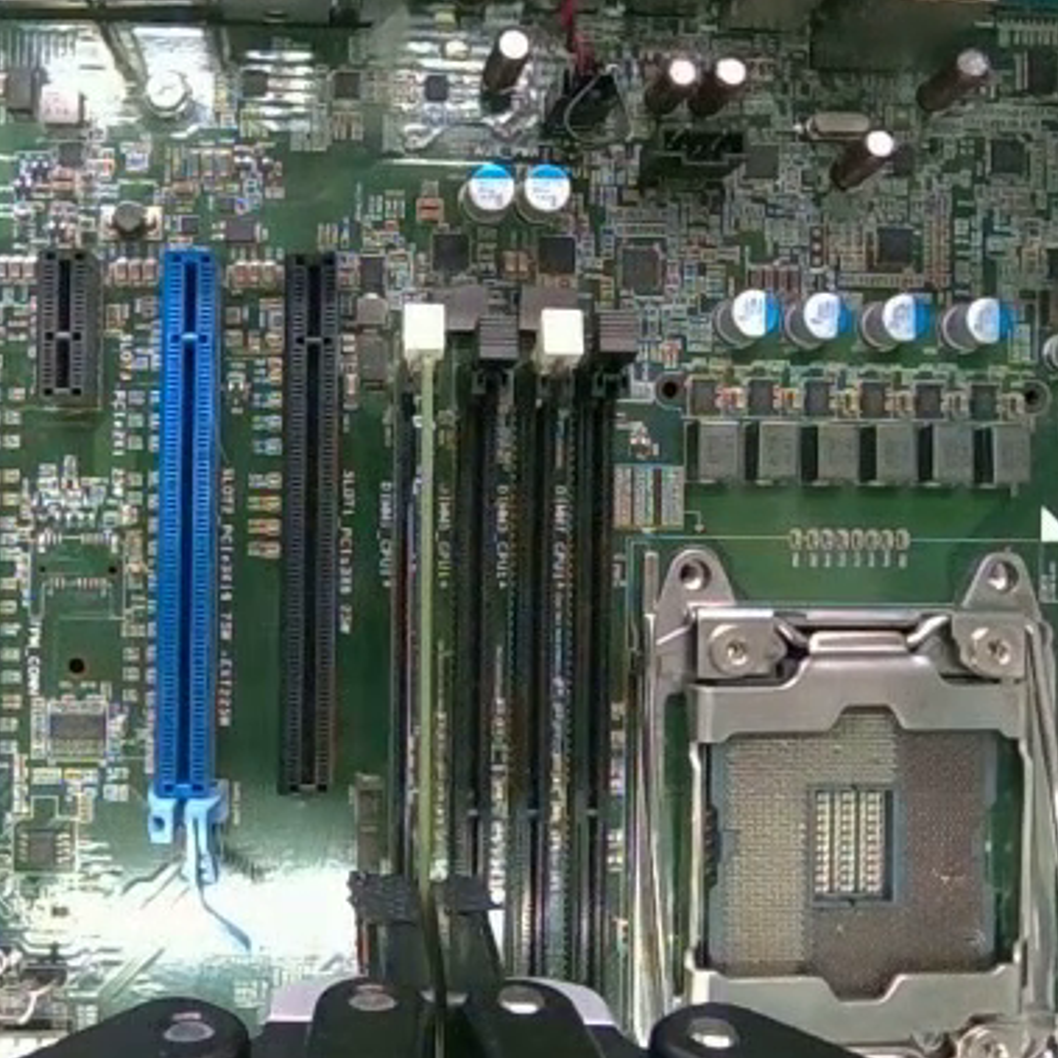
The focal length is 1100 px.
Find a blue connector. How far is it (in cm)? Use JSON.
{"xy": [188, 796], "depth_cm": 18.1}
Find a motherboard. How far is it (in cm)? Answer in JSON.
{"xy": [163, 481], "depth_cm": 18.4}
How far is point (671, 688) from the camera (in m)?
0.193
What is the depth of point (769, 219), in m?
0.196
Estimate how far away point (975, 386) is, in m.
0.197
